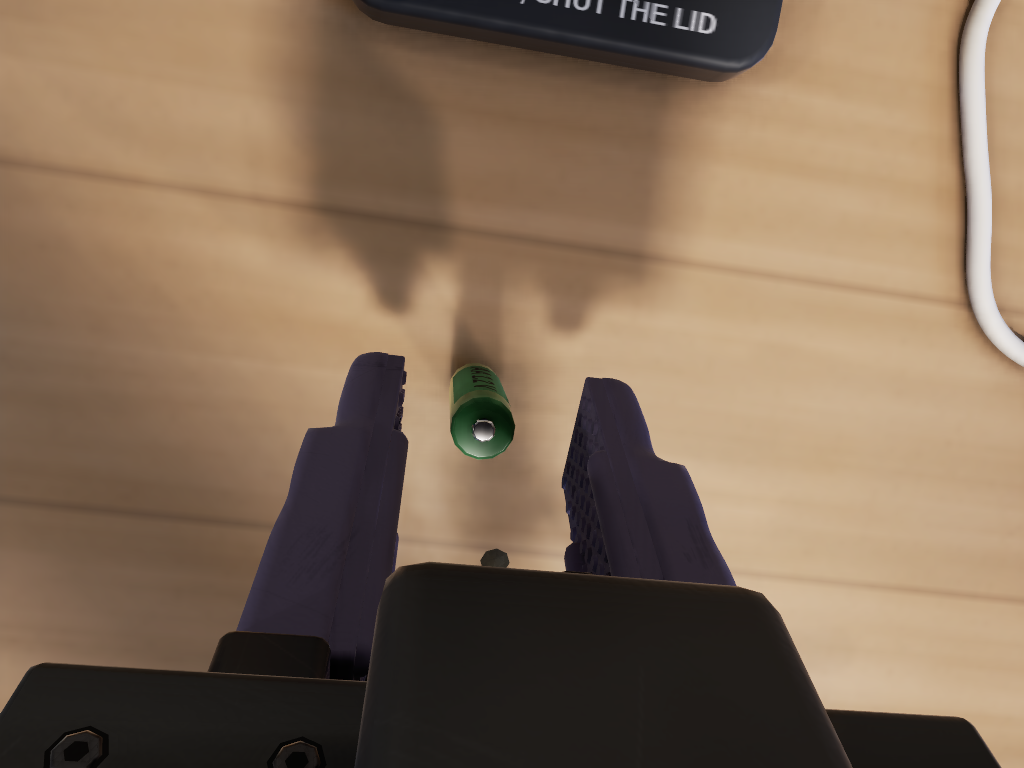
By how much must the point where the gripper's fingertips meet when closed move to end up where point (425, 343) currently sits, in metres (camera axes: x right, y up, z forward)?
(-0.019, 0.019, 0.046)

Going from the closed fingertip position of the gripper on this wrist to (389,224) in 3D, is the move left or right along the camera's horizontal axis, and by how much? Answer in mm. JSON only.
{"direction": "left", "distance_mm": 28}

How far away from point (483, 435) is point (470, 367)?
0.041 meters

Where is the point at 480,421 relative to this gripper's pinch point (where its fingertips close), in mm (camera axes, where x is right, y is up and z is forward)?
(-2, 0, 0)

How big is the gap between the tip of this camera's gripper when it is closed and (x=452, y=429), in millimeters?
8

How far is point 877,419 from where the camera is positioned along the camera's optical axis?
0.220 m

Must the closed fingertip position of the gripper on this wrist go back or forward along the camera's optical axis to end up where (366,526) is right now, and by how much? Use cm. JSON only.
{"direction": "back", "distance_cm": 5.5}

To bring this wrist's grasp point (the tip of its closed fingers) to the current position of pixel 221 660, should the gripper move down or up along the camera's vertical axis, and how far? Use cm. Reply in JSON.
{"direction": "down", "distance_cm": 2.2}

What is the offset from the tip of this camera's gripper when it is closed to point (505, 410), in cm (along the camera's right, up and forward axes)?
(0.4, 0.2, 0.1)

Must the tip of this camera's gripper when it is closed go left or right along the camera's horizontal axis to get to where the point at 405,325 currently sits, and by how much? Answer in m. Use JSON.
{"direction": "left", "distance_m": 0.024}

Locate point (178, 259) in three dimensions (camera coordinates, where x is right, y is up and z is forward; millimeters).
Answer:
(-89, 33, 194)

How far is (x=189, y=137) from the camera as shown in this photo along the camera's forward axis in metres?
0.188

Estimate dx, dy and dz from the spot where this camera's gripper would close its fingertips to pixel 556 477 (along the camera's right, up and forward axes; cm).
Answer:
(1.8, -2.0, 5.7)

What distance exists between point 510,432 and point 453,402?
0.73 inches

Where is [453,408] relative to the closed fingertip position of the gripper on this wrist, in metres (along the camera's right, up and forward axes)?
(-0.008, 0.002, 0.007)

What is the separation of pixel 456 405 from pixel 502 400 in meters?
0.010

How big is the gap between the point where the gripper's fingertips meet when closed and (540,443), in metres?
0.057

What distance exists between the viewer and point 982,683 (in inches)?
9.50

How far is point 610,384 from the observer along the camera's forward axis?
150 millimetres

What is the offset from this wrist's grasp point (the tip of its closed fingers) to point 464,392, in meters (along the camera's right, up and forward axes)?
(-0.006, 0.006, 0.009)
